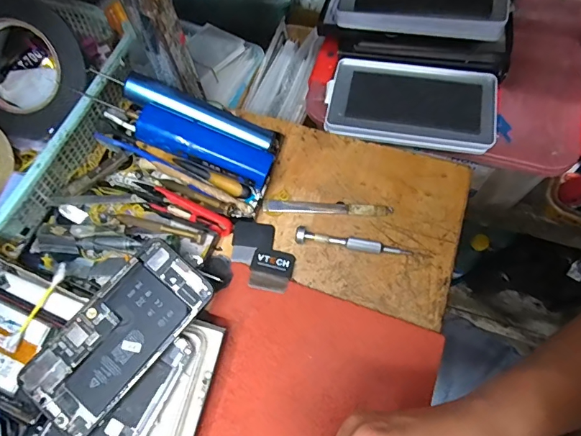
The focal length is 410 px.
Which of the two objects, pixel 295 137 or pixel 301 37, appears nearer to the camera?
pixel 295 137

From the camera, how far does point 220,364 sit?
358mm

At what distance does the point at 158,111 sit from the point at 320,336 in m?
0.258

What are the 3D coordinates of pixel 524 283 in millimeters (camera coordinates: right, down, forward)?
(488, 137, 862)

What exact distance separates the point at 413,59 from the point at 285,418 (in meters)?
0.410

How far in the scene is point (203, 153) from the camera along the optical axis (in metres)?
0.397

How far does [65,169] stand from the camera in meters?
0.415

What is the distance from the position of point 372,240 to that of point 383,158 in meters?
0.091

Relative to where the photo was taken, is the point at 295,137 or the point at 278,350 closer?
the point at 278,350

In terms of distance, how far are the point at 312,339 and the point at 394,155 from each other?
0.677 feet

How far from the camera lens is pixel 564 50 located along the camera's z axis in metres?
0.504

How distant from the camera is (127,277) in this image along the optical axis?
1.158 ft

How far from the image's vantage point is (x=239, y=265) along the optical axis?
0.394 m

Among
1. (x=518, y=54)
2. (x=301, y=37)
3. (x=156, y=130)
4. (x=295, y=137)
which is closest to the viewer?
(x=156, y=130)

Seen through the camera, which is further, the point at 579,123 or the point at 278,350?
the point at 579,123

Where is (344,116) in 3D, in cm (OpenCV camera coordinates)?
(6.2, -11.5, 46.9)

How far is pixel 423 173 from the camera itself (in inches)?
16.68

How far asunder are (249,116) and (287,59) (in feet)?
0.630

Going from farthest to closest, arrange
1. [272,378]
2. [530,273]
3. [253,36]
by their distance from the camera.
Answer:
[530,273], [253,36], [272,378]

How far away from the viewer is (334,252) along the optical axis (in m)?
0.399

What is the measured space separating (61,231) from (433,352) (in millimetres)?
362

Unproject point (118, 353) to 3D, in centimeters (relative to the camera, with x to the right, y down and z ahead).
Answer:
(-13.9, 10.9, 33.4)

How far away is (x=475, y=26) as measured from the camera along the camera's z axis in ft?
1.436
